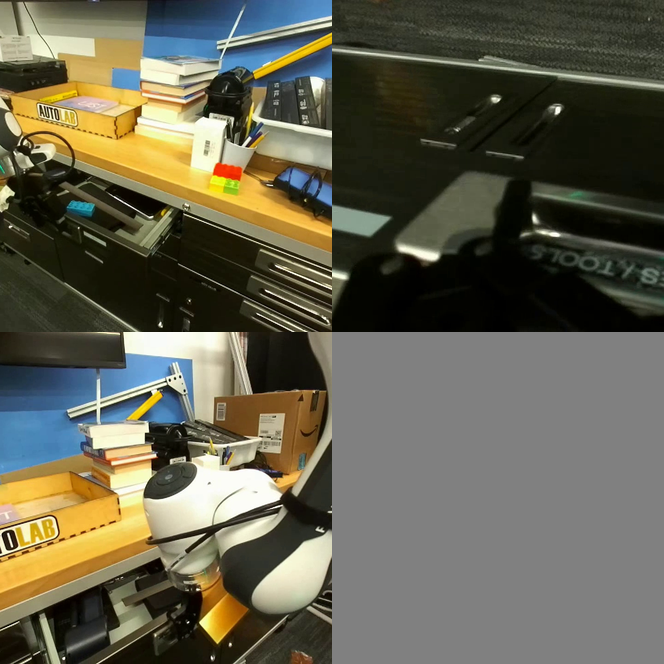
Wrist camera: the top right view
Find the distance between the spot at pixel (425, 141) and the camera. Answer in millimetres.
659 millimetres
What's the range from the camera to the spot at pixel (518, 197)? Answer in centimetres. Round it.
15 centimetres
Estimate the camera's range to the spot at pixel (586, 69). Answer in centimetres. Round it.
111 centimetres
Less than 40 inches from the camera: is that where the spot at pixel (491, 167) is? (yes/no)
yes
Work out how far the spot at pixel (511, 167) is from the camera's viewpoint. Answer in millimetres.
587 millimetres
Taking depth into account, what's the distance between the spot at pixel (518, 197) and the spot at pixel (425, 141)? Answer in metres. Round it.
0.52 metres
